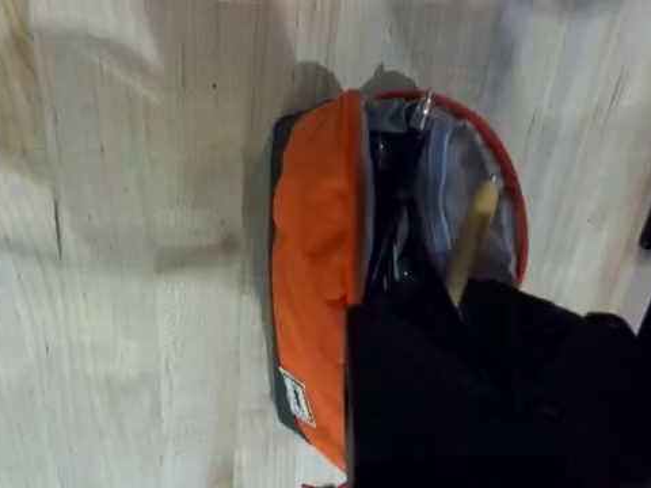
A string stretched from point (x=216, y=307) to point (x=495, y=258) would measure 15.8 centimeters.
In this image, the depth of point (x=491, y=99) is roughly 29.6 centimeters.
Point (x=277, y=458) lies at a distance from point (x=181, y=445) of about 7.2 centimeters.
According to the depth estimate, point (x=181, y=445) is 32.1 centimeters from the camera.
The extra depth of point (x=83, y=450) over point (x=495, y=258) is 6.8 centimeters.
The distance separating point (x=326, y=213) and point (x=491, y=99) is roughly 15.9 centimeters.
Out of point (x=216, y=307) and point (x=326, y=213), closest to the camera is point (x=326, y=213).
